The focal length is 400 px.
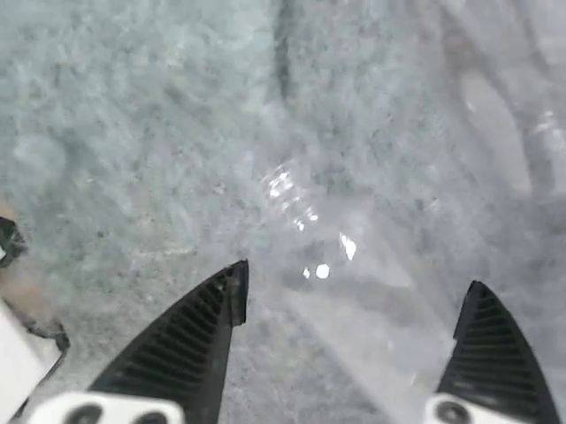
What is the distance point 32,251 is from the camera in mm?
156

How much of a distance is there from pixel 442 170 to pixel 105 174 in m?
0.12

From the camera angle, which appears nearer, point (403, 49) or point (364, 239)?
point (403, 49)

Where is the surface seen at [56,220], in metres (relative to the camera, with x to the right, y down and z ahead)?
(-0.088, 0.003, 0.150)

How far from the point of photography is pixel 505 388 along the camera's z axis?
0.08m

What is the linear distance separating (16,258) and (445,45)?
6.79 inches

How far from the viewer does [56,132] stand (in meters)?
0.14

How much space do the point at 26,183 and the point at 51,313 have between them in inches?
2.26

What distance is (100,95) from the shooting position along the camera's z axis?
130 mm

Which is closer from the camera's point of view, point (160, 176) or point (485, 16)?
point (485, 16)

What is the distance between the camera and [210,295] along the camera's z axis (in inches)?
4.45

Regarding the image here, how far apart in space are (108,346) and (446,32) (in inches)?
6.87

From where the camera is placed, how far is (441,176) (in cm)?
13.2

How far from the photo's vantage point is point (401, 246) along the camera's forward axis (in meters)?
0.14

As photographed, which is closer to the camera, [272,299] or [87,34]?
[87,34]

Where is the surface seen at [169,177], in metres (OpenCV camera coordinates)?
(-0.043, -0.012, 0.140)

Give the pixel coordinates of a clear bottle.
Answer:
(309, 225)

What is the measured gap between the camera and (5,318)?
0.470 feet
